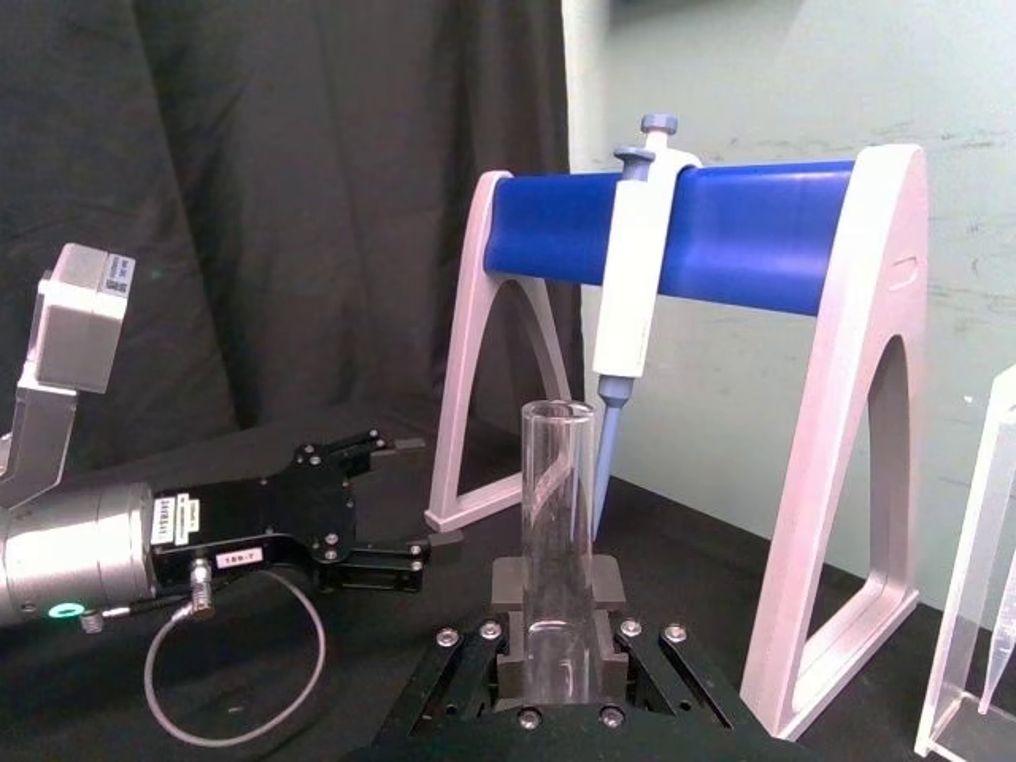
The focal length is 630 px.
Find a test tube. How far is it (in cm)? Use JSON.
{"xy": [562, 654], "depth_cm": 14.3}
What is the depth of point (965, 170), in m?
0.554
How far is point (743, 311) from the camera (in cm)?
76.2
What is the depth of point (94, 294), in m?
0.217
